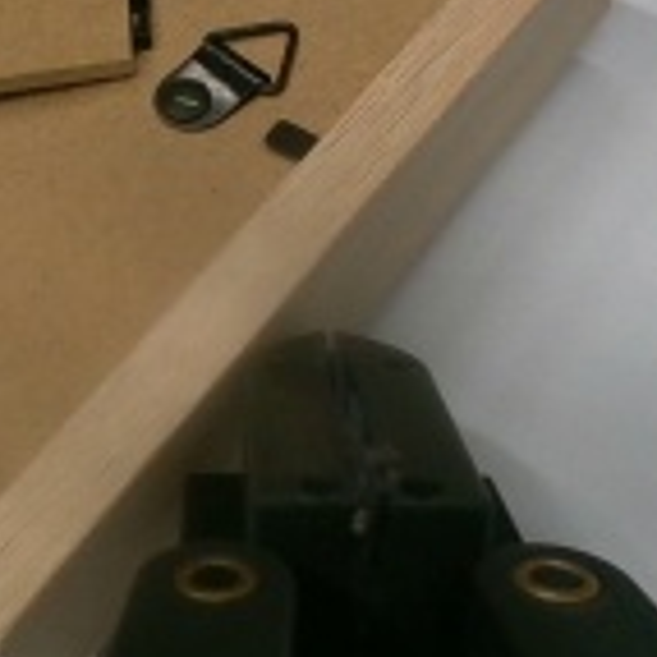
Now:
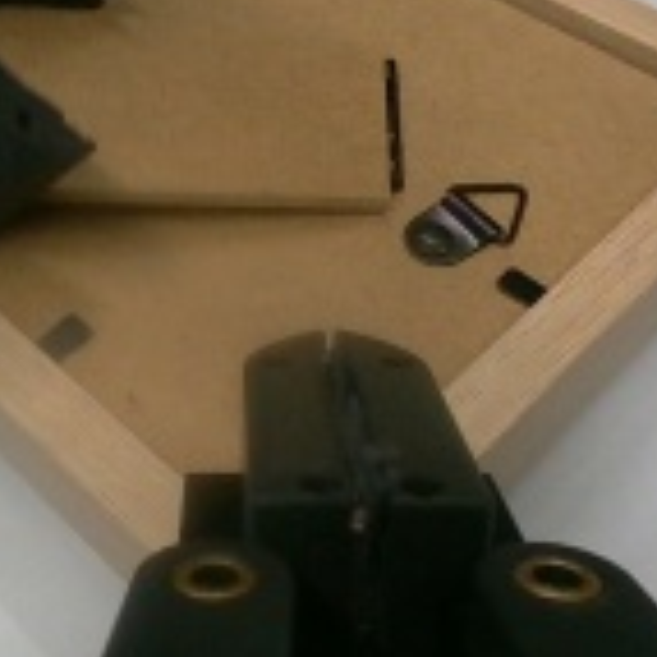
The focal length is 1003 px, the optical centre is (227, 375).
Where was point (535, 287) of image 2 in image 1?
[309, 139]
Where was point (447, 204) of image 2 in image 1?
[204, 56]
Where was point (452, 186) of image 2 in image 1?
[209, 34]
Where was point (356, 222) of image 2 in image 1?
[97, 93]
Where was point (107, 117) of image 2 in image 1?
out of view
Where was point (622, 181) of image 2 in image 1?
[408, 1]
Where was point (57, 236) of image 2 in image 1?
out of view
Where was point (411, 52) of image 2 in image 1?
out of view
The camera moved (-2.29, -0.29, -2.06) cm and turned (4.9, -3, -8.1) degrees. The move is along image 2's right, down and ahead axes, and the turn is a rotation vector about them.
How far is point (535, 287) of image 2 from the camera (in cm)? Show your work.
Match in image 1: (309, 139)
Lens distortion: small
Corrected for the turn = (309, 139) rotated by (-4.9, 3, 8.1) degrees = (387, 244)
Disparity in x = 387 - 535 = -148 px
Pixels from centre = 387 - 227 = 160 px
Depth = (focal length · move right - pixels from centre · move ahead) / disparity = (1003 · (-2.29) - 160 · (-2.06)) / (-148) = (-2296.87 - (-329.6)) / (-148) = -1967.27 / (-148) = 13.3 cm
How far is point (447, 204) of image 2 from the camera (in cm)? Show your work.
Match in image 1: (204, 56)
Lens distortion: small
Corrected for the turn = (204, 56) rotated by (-4.9, 3, 8.1) degrees = (295, 151)
Disparity in x = 295 - 447 = -152 px
Pixels from centre = 295 - 227 = 68 px
Depth = (focal length · move right - pixels from centre · move ahead) / disparity = (1003 · (-2.29) - 68 · (-2.06)) / (-152) = (-2296.87 - (-140.08)) / (-152) = -2156.79 / (-152) = 14.2 cm
